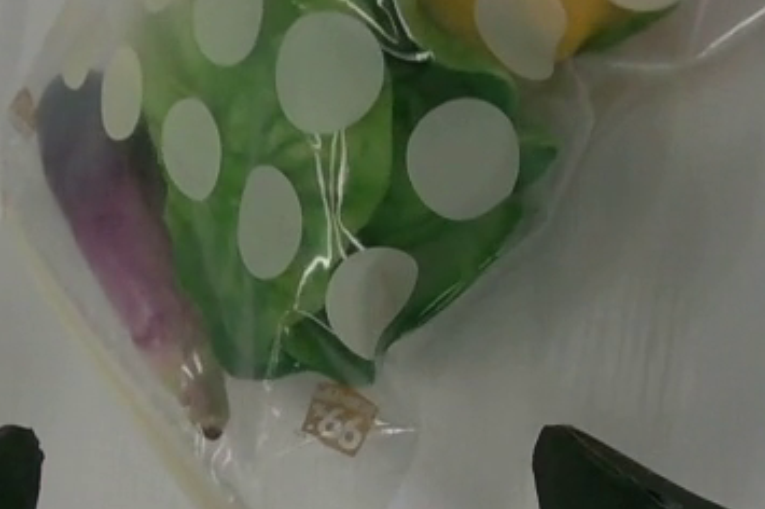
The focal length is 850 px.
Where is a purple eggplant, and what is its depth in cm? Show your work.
Pixel: (106, 184)
Edges: (77, 88), (170, 391)
Apparent size = √((170 − 77)² + (391 − 88)²) = 317 px
Real size ≈ 11.3 cm
Depth = focal length × real size / apparent size = 850 × 11.3 / 317 = 30.3 cm
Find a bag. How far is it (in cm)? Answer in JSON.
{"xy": [302, 104], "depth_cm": 21.0}
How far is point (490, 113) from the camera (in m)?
0.206
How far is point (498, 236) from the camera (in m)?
0.215
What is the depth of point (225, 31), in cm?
22.7
